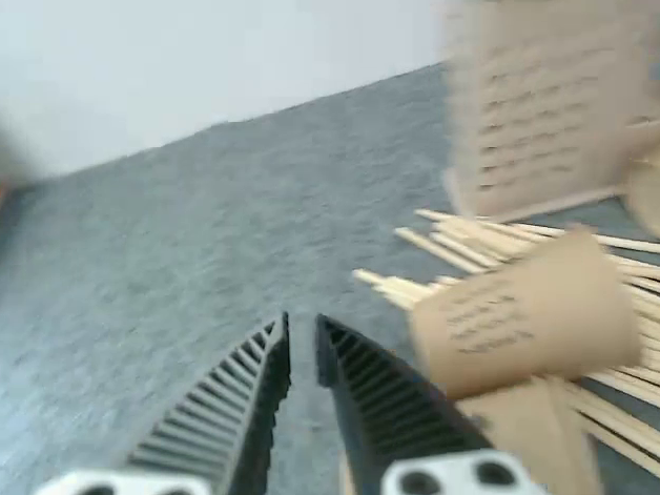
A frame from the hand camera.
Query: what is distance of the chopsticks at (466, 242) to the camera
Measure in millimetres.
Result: 322
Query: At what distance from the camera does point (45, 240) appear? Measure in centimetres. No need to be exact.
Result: 43
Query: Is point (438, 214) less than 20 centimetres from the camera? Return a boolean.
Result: false
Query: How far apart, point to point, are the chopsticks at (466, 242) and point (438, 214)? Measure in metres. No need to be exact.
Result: 0.03
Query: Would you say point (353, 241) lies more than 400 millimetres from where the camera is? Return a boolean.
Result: false
